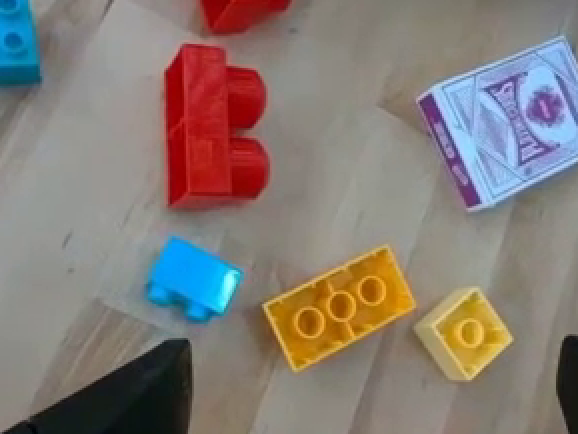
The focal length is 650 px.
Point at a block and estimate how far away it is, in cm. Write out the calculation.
Position in the image: (353, 301)
Opposite edges: (279, 339), (402, 277)
Size in pixels = √((402 - 279)² + (339 - 277)²) = 138 px
Actual size ≈ 6.2 cm
Depth = focal length · actual size / size in pixels = 650 · 6.2 / 138 = 29.2 cm
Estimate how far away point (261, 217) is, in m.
0.30
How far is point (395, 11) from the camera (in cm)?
33.6
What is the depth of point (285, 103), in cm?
30.9
